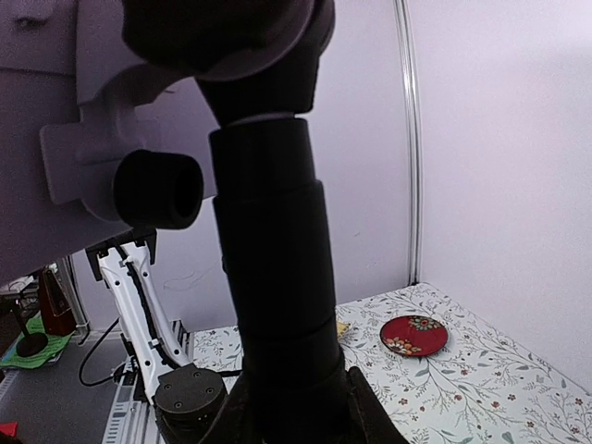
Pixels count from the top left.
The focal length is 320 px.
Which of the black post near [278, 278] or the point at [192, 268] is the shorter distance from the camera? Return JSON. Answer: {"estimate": "black post near [278, 278]"}
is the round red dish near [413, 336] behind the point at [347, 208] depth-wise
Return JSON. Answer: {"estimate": false}
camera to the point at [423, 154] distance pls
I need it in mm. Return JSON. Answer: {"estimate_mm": 851}
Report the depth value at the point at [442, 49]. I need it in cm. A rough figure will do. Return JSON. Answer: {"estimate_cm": 66}
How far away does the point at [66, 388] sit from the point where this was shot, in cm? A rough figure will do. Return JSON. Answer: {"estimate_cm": 51}
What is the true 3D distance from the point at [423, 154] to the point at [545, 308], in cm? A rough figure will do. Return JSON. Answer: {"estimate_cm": 54}
